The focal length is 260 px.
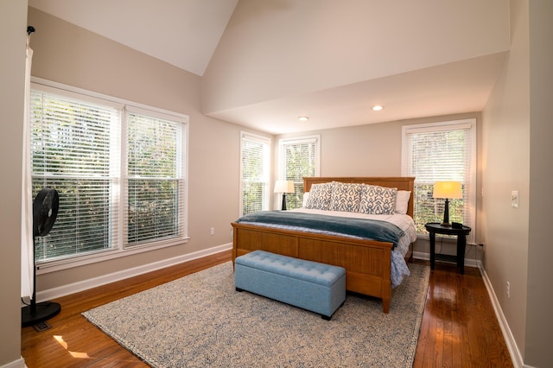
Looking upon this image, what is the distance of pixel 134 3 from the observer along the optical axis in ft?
9.73

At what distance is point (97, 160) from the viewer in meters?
2.99

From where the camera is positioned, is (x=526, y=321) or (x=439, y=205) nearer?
(x=526, y=321)

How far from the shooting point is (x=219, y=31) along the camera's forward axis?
382 centimetres

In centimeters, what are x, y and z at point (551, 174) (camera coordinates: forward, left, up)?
(155, -161, 6)

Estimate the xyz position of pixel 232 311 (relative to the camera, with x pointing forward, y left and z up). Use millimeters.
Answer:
(2408, 405, -1160)

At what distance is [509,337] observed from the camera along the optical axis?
195 centimetres

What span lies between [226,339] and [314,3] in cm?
348

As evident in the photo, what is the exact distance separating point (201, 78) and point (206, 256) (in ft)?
9.27

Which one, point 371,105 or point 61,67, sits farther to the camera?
point 371,105

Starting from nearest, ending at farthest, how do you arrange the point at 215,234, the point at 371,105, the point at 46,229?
the point at 46,229 < the point at 371,105 < the point at 215,234

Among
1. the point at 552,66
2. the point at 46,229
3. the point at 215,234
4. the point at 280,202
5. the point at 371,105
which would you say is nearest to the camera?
the point at 552,66

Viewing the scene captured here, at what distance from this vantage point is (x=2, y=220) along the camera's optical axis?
1574mm

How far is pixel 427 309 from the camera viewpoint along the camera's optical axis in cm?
252

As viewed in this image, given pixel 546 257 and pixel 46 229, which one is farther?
pixel 46 229

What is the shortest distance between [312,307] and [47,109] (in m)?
3.18

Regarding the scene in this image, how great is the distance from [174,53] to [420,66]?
306cm

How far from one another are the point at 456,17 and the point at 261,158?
383 cm

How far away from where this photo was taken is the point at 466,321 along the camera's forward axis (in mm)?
2303

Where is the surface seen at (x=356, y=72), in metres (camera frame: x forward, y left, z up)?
(2.77, -0.84, 1.16)

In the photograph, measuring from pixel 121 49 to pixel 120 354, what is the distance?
3.19m

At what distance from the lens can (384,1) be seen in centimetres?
259

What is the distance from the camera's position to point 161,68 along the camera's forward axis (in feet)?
11.8
